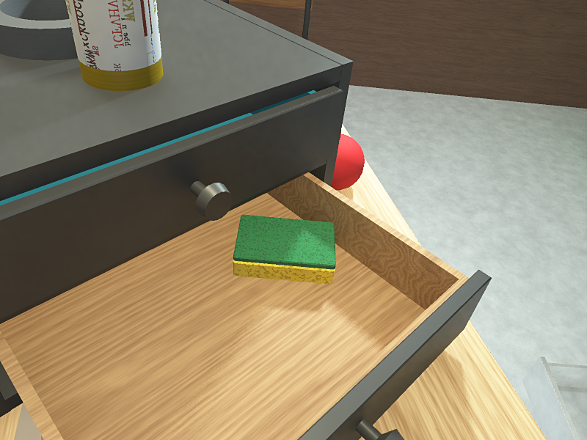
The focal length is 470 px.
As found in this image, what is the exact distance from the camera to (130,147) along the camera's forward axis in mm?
297

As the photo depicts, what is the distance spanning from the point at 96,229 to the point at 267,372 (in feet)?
0.56

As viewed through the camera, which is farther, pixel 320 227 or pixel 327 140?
pixel 320 227

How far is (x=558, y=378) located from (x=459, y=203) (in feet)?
3.57

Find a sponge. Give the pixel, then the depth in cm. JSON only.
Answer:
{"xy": [285, 249], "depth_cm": 43.5}

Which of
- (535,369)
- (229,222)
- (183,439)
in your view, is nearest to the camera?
(183,439)

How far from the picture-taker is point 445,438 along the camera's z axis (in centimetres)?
36.0

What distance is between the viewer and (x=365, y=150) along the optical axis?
2.40m

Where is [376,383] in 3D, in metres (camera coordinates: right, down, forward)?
(0.052, 0.103, 0.293)

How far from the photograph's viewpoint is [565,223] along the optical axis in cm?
208.5

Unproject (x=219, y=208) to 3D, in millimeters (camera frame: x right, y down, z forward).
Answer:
(-52, -8, 328)

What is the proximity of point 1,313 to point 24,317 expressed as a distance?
0.12m

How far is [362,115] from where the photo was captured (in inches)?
105.96

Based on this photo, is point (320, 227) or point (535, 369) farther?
point (535, 369)

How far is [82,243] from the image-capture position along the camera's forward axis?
29.6 cm

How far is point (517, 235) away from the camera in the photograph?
78.30 inches

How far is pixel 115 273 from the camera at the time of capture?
1.412ft

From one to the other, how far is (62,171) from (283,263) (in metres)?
0.21
